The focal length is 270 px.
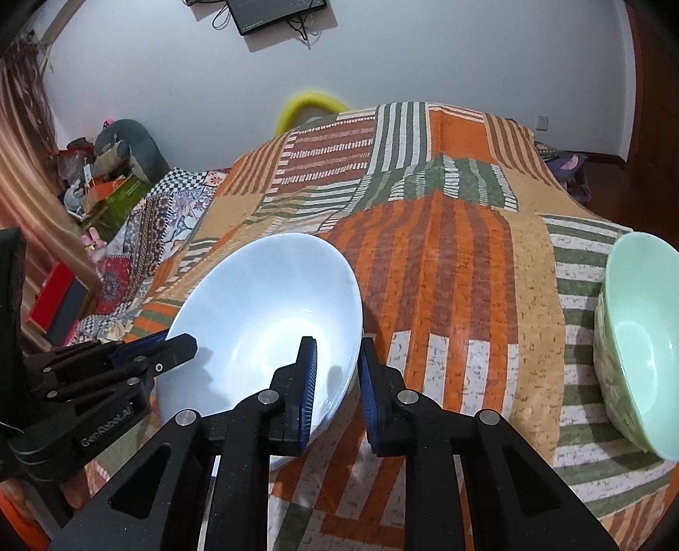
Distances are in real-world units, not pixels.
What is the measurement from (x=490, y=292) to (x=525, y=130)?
542mm

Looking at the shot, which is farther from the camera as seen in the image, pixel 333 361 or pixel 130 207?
pixel 130 207

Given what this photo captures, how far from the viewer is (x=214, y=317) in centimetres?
17.7

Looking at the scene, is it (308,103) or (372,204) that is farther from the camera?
(308,103)

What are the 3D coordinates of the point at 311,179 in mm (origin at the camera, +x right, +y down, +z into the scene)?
(-50, -171, 455)

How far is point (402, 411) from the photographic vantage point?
7.2cm

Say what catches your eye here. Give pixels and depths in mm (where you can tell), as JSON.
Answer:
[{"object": "white bowl", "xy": [263, 314], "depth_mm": 184}, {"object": "yellow foam ring", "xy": [306, 106]}, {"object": "dark monitor", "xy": [276, 9]}, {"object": "mint-green bowl", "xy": [645, 340]}]

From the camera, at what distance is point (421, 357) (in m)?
0.138

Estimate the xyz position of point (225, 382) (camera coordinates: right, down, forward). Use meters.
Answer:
(-0.078, 0.072, 0.161)

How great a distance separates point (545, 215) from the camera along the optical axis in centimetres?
17.5

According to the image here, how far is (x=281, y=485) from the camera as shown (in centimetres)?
10.9

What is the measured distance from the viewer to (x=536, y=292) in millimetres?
141

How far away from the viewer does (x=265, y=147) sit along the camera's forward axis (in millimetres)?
573

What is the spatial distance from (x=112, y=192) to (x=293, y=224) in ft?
4.239

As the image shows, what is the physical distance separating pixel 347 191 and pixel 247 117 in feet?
3.626

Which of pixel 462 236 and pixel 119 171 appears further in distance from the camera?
pixel 119 171

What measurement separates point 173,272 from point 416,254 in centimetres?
43.9

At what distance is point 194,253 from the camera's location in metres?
0.426
